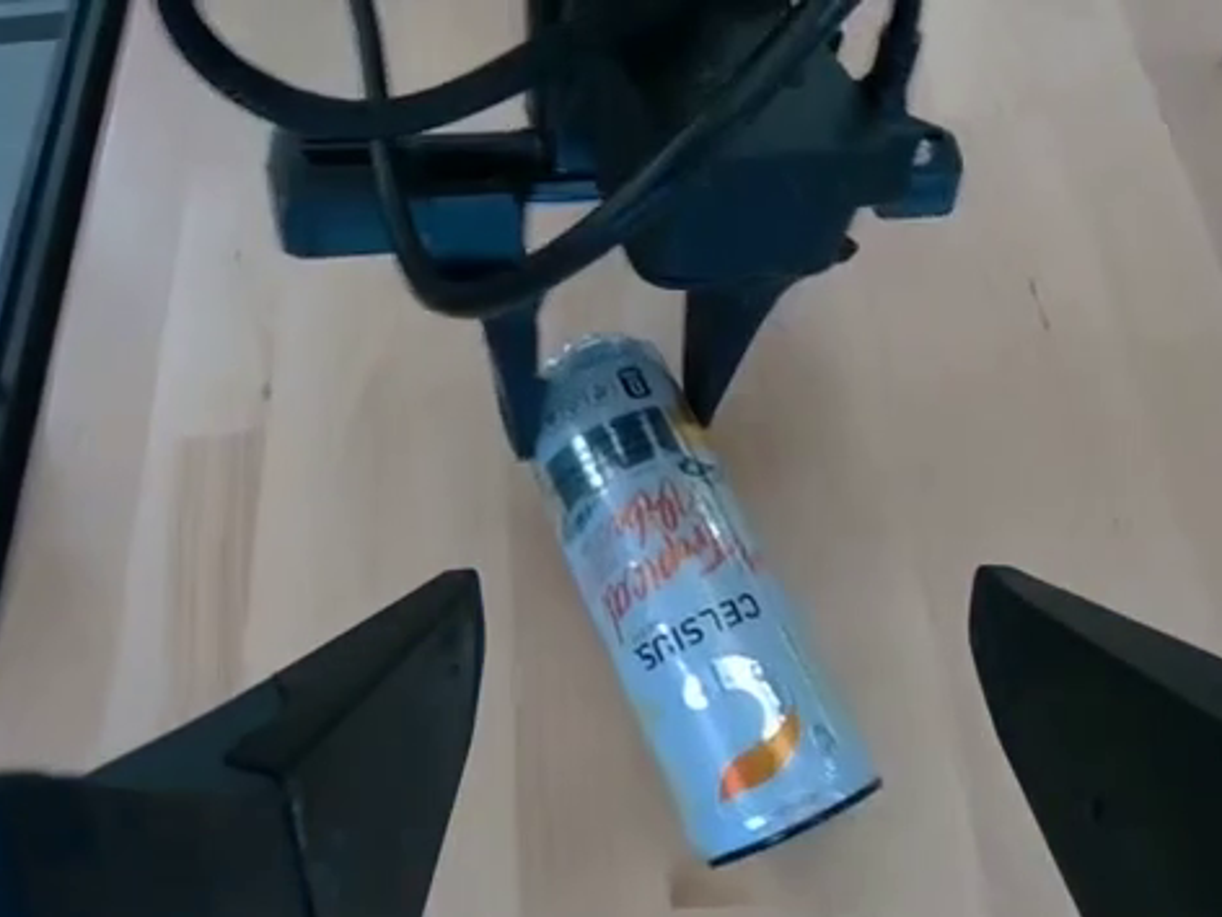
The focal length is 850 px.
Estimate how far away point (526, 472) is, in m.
0.306
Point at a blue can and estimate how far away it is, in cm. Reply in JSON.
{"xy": [762, 755], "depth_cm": 20.1}
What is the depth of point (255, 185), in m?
0.363
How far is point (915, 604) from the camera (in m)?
0.282
